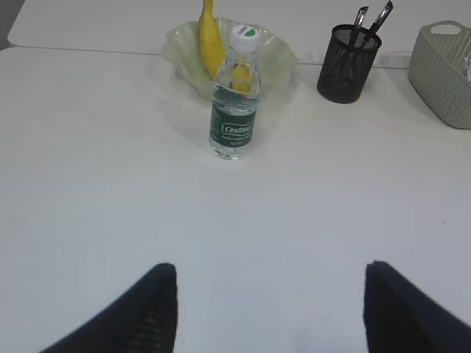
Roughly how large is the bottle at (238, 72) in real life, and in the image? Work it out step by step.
Real span ≈ 17.5 cm
Opposite edges: (228, 158), (245, 25)
Span in the image = √((245 − 228)² + (158 − 25)²) = 134 px
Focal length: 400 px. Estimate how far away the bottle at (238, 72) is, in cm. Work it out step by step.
Distance from the camera = focal length × real span ÷ span in the image = 400 × 17.5 ÷ 134 = 52.2 cm
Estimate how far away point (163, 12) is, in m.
0.82
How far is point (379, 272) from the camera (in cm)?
10.9
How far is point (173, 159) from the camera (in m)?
0.55
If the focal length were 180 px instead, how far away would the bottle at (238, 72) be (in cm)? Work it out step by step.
Distance from the camera = focal length × real span ÷ span in the image = 180 × 17.5 ÷ 134 = 23.5 cm
